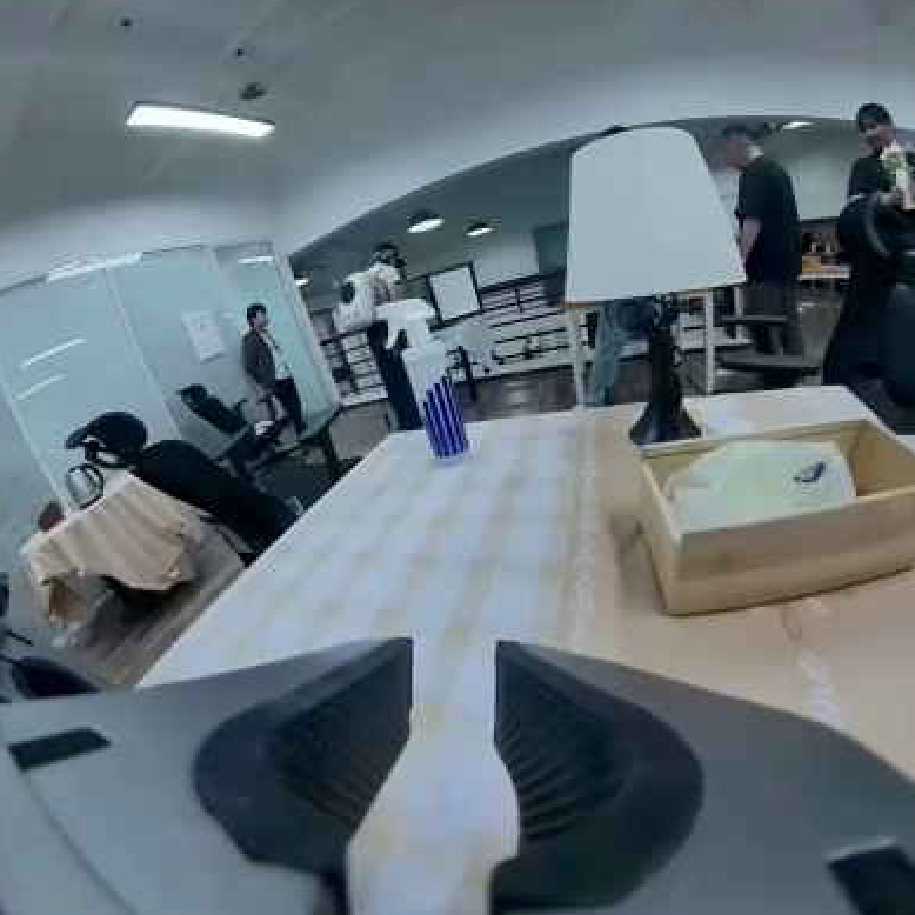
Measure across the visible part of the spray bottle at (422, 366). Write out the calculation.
Physical size: about 23.8 cm
Endpoints: (402, 301), (451, 461)
Size in the image = sqrt((451 - 402)^2 + (461 - 301)^2) = 167 px
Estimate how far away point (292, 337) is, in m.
3.602
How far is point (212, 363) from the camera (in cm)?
271.1
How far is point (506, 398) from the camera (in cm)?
295.3
